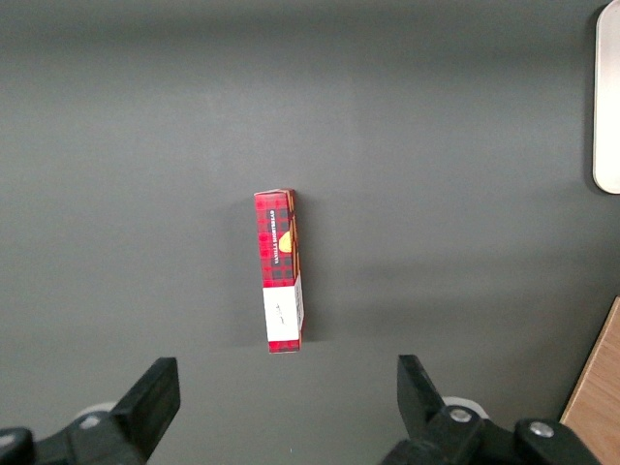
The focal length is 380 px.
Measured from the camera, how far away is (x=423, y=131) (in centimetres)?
52.1

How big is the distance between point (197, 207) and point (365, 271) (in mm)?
263

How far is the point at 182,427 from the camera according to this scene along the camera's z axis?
630 millimetres

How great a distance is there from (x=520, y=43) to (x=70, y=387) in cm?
84.1

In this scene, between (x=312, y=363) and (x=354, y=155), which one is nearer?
(x=354, y=155)

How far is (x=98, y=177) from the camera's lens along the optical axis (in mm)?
538

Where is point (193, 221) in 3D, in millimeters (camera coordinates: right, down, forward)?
(-174, -24, 547)

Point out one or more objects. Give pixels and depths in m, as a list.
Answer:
- red snack box [280, 269]: 0.469 m

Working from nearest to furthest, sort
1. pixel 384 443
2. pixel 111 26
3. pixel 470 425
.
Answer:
pixel 470 425 → pixel 111 26 → pixel 384 443

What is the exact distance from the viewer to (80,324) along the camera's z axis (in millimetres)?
578

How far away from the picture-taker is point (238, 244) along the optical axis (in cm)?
55.2

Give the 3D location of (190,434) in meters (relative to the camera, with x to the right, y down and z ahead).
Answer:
(-0.201, 0.324, 0.614)

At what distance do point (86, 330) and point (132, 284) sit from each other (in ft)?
0.36

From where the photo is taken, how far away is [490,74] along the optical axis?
507 millimetres

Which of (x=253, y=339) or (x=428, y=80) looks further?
(x=253, y=339)

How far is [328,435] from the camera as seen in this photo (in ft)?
2.01

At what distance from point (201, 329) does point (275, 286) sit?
167 mm

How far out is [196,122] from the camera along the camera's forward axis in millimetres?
523
